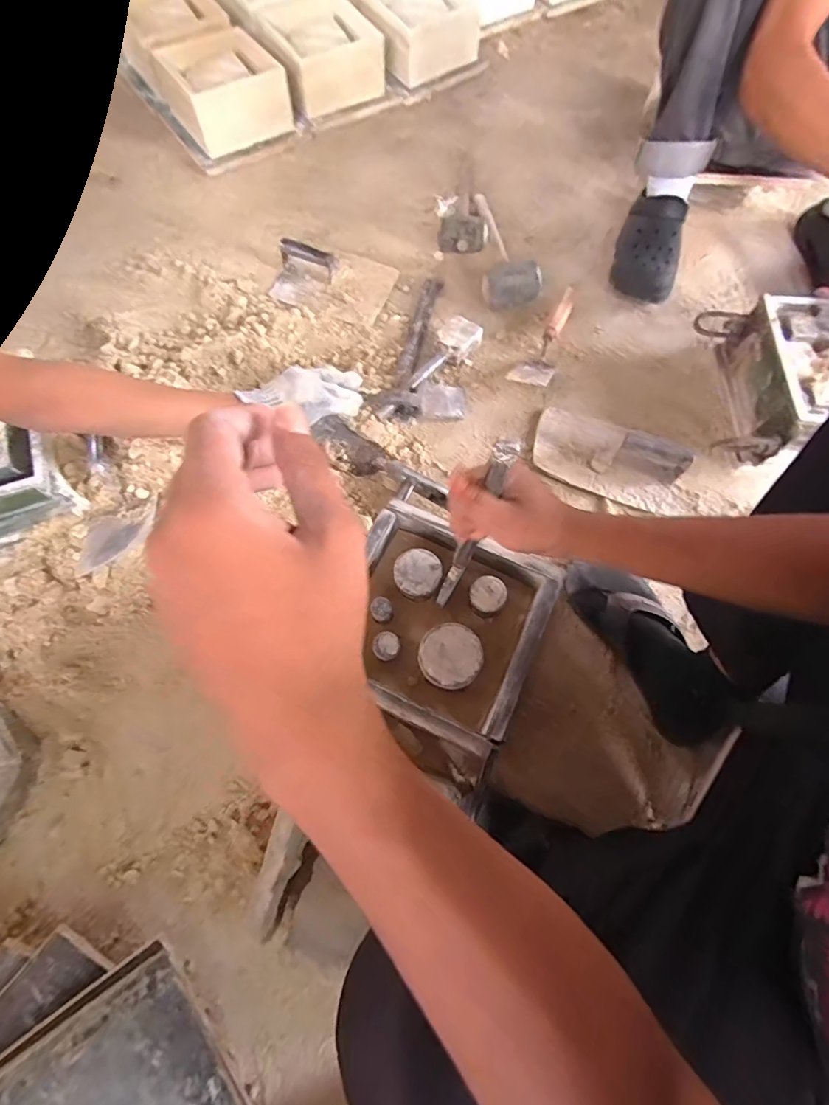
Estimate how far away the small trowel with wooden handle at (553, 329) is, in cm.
84.6
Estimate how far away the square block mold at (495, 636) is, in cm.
59.4
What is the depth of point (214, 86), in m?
0.915
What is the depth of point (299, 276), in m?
0.853
